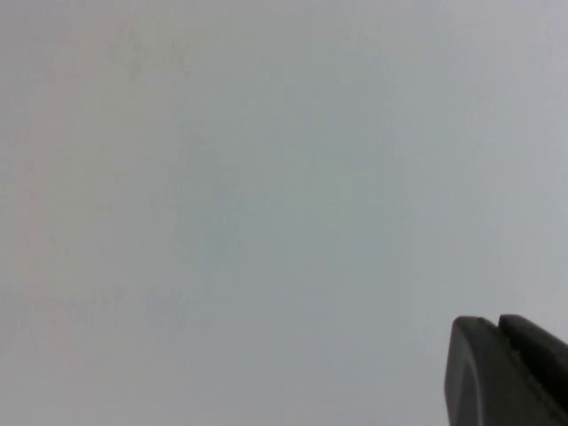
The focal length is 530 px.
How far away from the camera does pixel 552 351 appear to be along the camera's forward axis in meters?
0.093

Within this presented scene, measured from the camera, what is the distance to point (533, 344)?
0.096 m

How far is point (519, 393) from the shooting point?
0.080 meters
